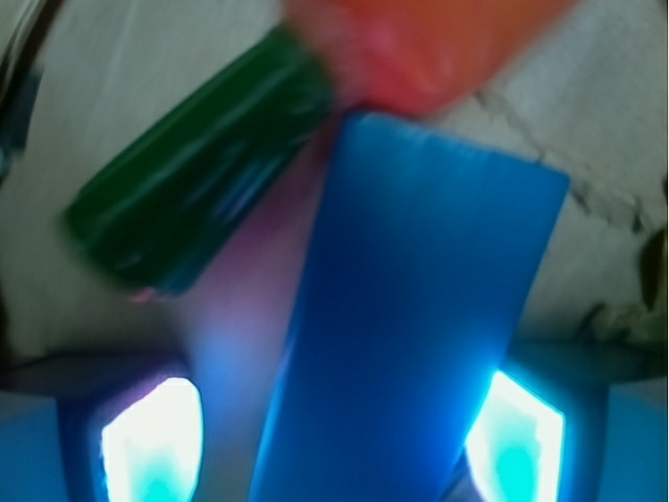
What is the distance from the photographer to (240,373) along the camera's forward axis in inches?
2.41

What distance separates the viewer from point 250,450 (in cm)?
6.4

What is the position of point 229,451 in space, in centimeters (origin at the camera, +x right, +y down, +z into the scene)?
(-1.7, 3.7, 6.4)

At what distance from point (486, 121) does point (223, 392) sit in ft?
0.210

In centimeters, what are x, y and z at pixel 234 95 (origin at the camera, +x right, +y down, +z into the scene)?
(-1.2, -2.3, 4.8)

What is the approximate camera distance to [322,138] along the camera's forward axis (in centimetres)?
5.2

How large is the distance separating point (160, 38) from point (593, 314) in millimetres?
86

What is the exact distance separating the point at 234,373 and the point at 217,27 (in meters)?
0.056

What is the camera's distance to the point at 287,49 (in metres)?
0.048

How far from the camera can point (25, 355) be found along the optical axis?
59mm

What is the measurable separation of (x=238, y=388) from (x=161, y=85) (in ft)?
0.171

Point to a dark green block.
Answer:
(200, 178)

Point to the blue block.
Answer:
[418,313]

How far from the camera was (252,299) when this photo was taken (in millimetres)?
58

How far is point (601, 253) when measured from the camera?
0.187 feet

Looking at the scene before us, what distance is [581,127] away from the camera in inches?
2.08
